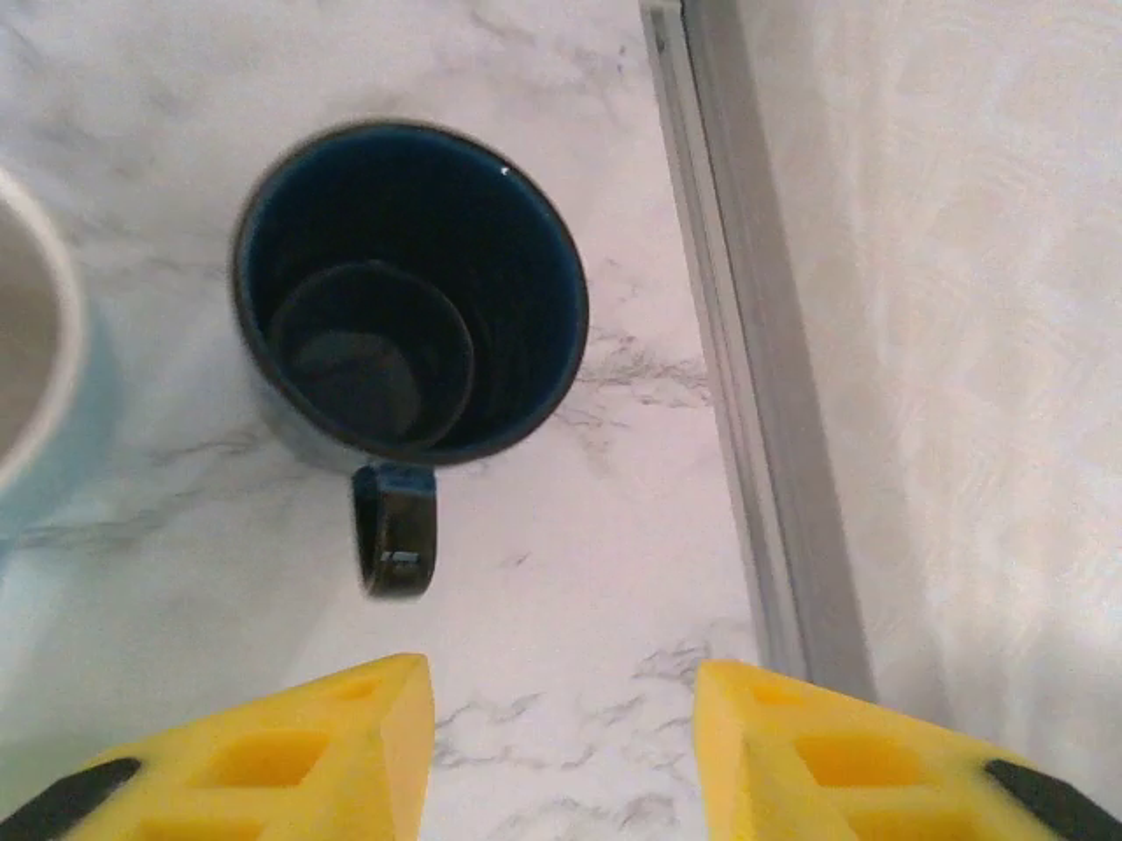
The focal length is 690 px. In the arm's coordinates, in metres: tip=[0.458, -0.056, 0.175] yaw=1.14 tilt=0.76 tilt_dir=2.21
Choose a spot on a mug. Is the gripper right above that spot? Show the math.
Mug: pixel (407, 275)
Going straight down, the gripper lands at: (374, 626)
Error right in the image ≈ 0.001 m
Error up in the image ≈ 0.122 m
Image right, in the arm's axes = (cos(yaw), sin(yaw)) = (cos(1.14), sin(1.14)) = (0.418, 0.909)
Image up, in the arm's axes = (-sin(yaw), cos(yaw)) = (-0.909, 0.418)
Move = error right × image right + error up × image up = 0.001 × (0.418, 0.909) + 0.122 × (-0.909, 0.418) = (-0.110, 0.052) m
Goal = tip + move = (0.458, -0.056) + (-0.110, 0.052) = (0.348, -0.004) m
Length of the move = √((-0.110)² + 0.052²) = 0.122 m
Lined up (within 0.02 m)? 0.122 ≥ 0.02, so no
